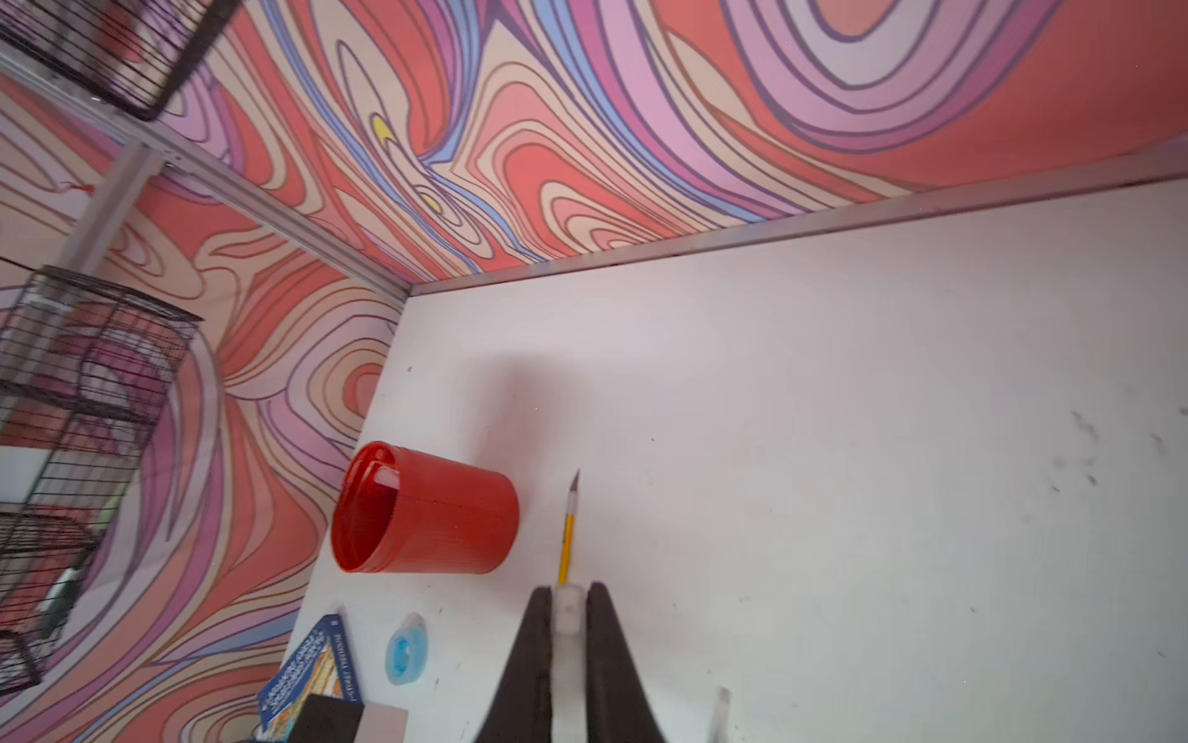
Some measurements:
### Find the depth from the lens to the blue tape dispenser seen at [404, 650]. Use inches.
Looks like 18.4 inches.

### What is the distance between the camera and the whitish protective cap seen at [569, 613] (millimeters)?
Roughly 88 millimeters from the viewpoint.

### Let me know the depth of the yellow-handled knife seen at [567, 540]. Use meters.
0.415 meters from the camera.

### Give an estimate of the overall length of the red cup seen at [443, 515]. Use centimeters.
I make the red cup seen at [443, 515] about 17.6 centimeters.

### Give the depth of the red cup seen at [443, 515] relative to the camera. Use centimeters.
I'd estimate 37.5 centimeters.

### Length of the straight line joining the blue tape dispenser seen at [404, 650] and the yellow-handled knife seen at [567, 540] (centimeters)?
Around 23.4 centimeters, point to point.

